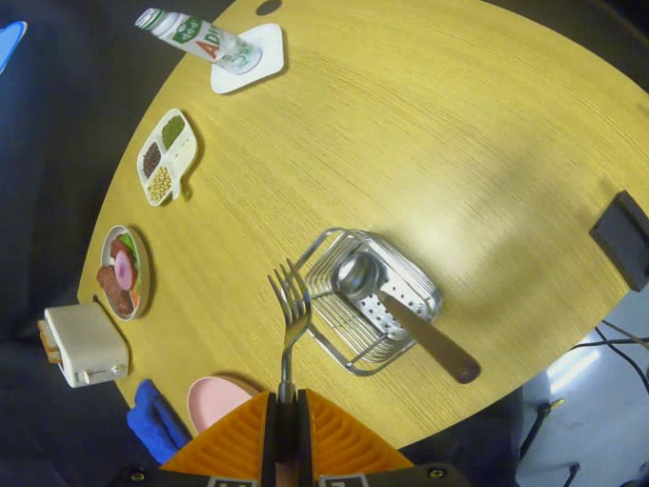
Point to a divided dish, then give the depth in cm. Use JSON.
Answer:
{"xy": [165, 156], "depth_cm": 48.3}

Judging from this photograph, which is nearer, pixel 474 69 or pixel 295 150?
pixel 474 69

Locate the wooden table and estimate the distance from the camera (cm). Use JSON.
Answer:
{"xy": [434, 137], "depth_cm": 27.6}

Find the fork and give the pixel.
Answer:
(291,318)

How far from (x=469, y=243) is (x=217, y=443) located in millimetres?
253

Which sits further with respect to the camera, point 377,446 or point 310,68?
point 310,68

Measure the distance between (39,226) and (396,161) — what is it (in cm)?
82.4

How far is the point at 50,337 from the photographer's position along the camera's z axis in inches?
17.60

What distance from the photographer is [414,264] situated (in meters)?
0.278

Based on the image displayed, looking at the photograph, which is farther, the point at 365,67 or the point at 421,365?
the point at 365,67

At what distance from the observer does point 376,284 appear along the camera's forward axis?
0.924 feet

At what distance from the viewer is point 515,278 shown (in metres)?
0.232

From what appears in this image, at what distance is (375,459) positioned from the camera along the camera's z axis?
7.5 cm

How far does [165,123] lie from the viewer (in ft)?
1.641

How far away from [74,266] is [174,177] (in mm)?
614

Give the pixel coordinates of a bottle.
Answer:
(200, 40)

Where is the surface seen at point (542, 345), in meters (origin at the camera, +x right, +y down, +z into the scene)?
(0.195, 0.093, 0.210)

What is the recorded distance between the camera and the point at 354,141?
1.050 feet

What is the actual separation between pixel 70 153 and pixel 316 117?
1.854 feet

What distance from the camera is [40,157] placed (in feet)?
1.423

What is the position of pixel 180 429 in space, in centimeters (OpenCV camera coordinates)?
(-25.6, 38.6, 42.8)

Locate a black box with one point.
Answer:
(629, 239)

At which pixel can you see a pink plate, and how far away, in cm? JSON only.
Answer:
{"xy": [216, 399], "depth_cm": 38.8}
